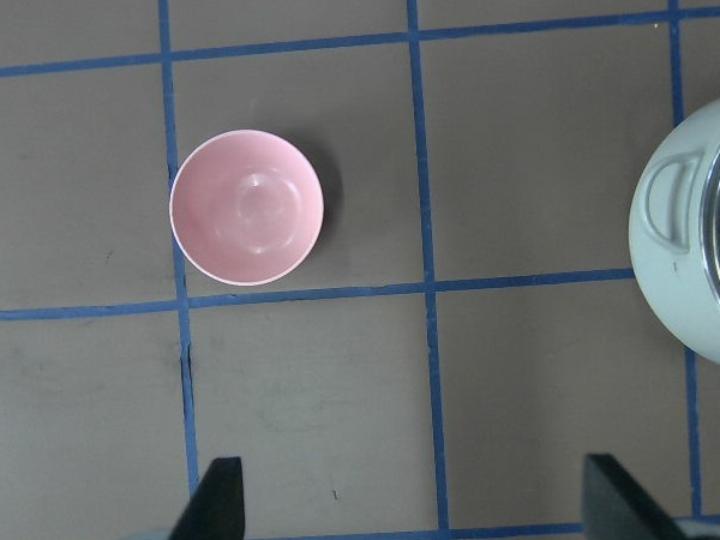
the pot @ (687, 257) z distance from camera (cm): 40.6
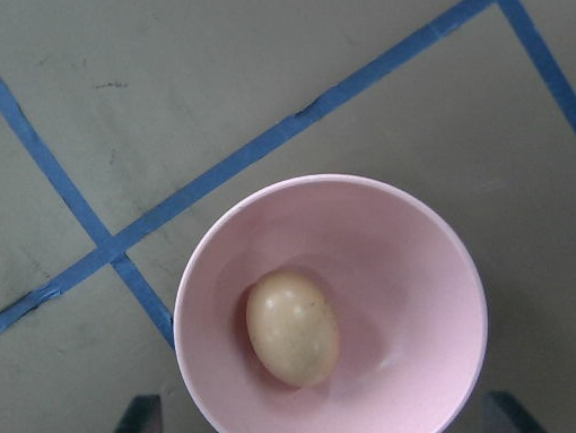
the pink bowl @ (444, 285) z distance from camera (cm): 23.9
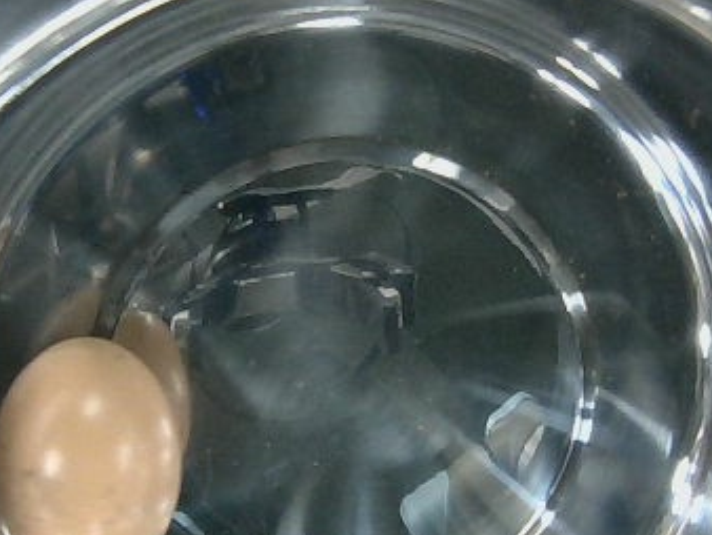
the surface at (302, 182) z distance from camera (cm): 25.7
